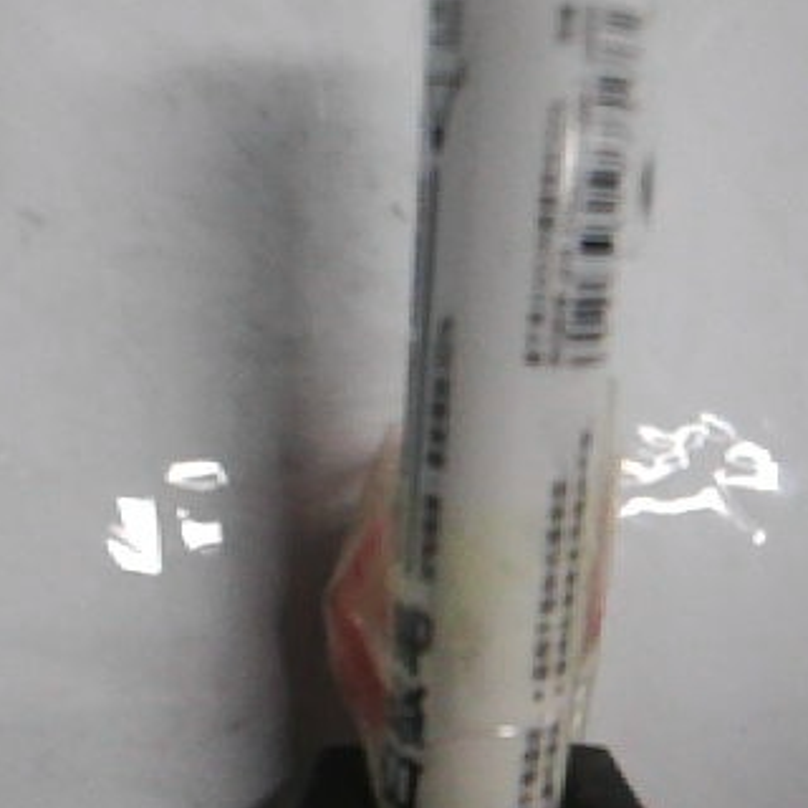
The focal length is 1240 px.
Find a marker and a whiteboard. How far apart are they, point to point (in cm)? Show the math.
Marker: at (534, 162), depth: about 8.4 cm
Whiteboard: at (36, 233), depth: about 10.9 cm
Difference across the image: about 4.2 cm
Depth difference = 10.9 - 8.4 = 2.5 cm
Total distance = sqrt(difference across the image^2 + depth difference^2) = sqrt(4.2^2 + 2.5^2) = 4.9 cm
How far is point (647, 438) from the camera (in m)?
0.142
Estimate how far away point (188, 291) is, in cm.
11.6
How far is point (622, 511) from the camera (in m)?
0.141
